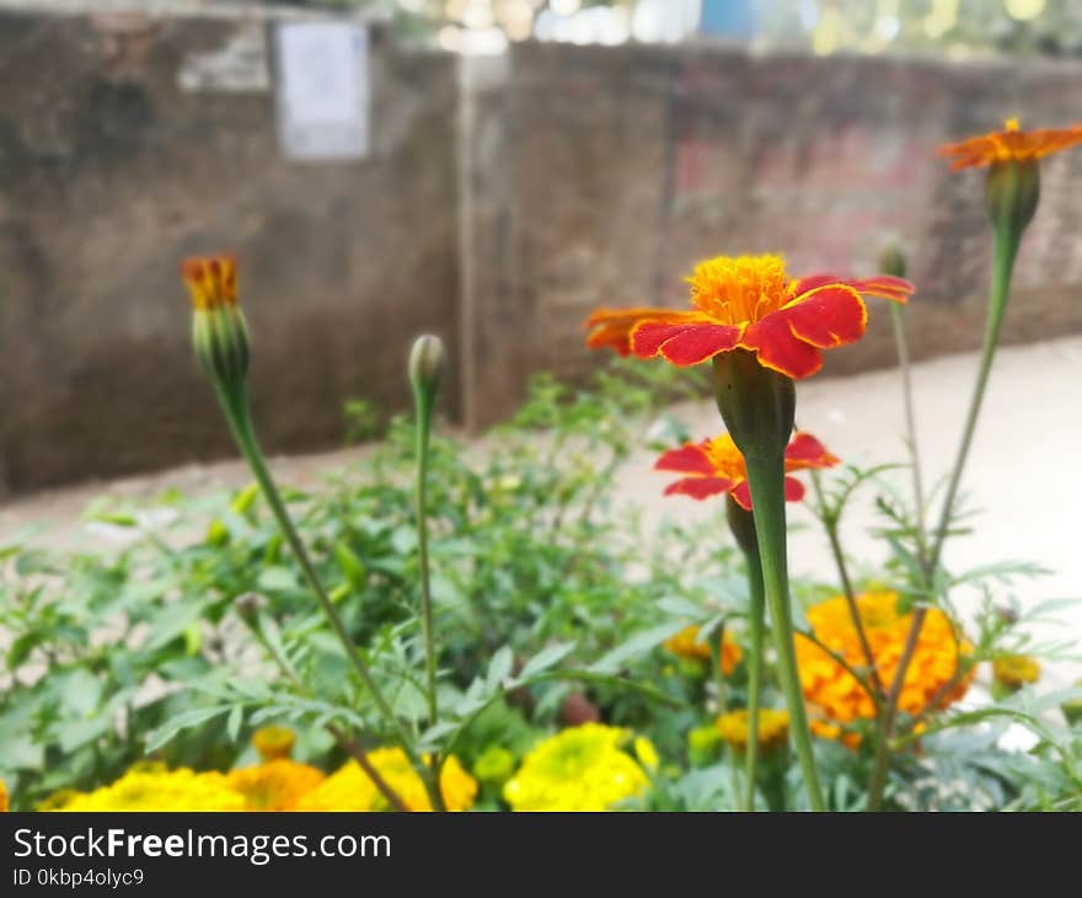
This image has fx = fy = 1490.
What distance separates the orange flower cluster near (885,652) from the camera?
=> About 0.549 m
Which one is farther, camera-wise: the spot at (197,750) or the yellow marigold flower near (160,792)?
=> The spot at (197,750)
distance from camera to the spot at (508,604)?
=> About 0.680 m
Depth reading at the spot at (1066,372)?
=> About 0.598 m
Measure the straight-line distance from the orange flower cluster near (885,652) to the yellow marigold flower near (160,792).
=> About 0.261 m
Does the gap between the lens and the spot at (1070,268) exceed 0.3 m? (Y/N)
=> Y
